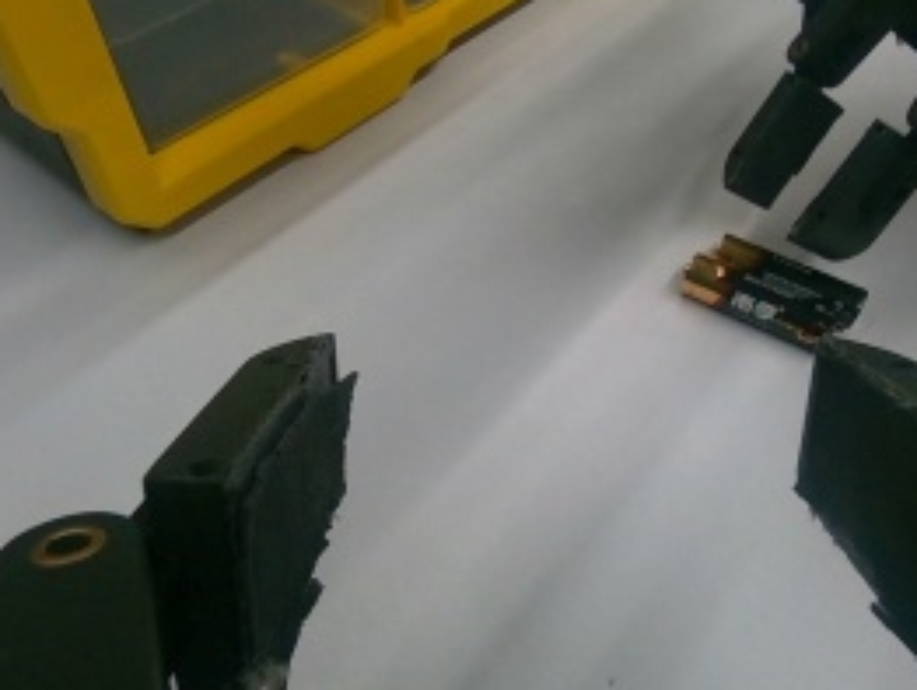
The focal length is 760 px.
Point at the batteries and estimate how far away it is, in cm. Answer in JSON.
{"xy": [775, 288], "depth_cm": 24.4}
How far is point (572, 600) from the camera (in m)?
0.19
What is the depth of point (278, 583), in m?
0.07
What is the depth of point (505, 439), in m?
0.22
